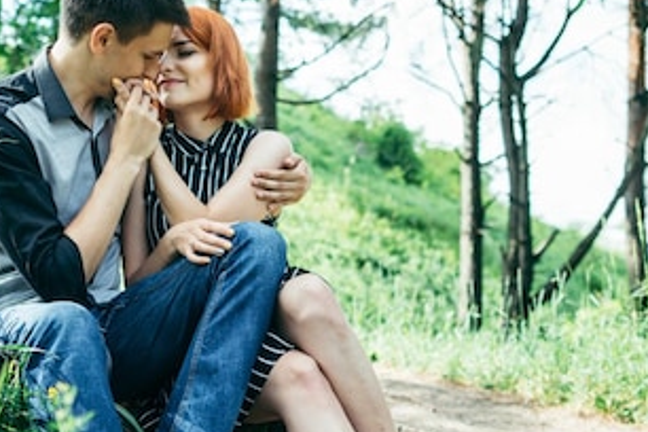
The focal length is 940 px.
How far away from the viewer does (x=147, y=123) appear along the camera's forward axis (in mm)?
2488

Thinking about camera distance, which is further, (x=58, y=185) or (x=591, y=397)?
(x=591, y=397)

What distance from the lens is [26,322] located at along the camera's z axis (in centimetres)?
204

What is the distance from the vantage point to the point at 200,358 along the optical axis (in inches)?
88.6

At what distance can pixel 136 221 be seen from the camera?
273cm

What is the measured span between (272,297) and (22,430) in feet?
2.26

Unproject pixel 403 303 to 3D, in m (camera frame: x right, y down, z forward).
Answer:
(0.62, 0.68, 7.25)

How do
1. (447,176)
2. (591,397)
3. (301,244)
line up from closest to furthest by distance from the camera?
(591,397) < (301,244) < (447,176)

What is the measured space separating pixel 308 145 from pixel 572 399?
11099 mm

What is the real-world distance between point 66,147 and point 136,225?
324mm

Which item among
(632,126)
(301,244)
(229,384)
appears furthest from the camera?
(301,244)

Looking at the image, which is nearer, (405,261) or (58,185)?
(58,185)

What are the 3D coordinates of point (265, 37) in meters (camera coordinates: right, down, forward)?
(-0.48, -1.47, 7.83)

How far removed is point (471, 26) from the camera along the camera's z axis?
770 centimetres

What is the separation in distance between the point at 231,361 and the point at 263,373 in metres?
0.16

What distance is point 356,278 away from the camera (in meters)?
9.53

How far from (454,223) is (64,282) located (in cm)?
1289

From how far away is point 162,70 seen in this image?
9.51 feet

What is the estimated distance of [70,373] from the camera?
194 cm

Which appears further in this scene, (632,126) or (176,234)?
(632,126)

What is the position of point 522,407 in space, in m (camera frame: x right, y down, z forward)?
(1.04, 1.01, 4.87)

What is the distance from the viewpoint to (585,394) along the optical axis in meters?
4.81

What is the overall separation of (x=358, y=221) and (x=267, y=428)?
9.57 m
